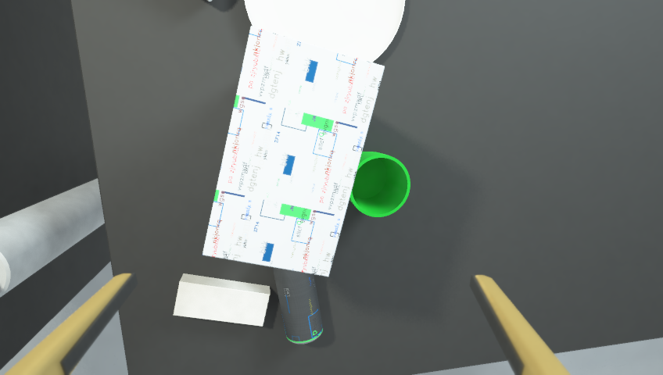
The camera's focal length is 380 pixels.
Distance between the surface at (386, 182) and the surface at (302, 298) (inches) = 7.7 inches
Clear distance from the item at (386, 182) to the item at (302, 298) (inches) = 2.9 inches
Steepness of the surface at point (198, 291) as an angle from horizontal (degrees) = 0 degrees
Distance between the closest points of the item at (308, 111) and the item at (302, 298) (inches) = 2.1 inches
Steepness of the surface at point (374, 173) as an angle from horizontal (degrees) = 0 degrees
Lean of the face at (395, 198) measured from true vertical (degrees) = 1 degree
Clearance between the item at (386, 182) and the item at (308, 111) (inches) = 0.7 inches
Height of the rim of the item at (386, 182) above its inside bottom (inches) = 2.8 inches
